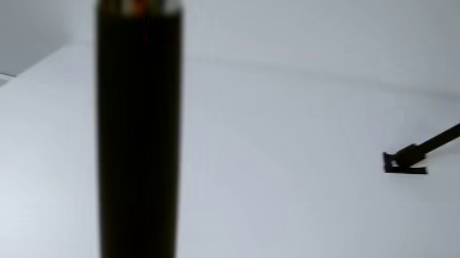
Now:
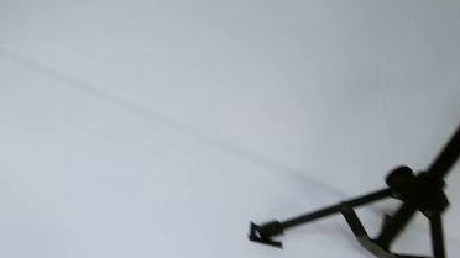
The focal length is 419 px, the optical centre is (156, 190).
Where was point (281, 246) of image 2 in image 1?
[425, 171]
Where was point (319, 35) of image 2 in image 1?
out of view
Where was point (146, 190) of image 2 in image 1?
[258, 142]
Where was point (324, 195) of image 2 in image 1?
out of view
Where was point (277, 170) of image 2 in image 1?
[403, 91]
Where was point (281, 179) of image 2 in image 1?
[409, 99]
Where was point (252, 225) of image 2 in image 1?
[386, 155]
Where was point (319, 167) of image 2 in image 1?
[454, 75]
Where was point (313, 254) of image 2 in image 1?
out of view
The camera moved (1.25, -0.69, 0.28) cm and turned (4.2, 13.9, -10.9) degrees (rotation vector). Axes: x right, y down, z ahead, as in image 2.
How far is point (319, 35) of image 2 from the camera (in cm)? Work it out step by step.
Same point in image 1: out of view, so can't triangulate
Depth by eye ≈ 40.7 cm
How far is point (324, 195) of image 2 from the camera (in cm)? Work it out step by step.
Same point in image 1: out of view, so can't triangulate
Depth by eye ≈ 46.1 cm
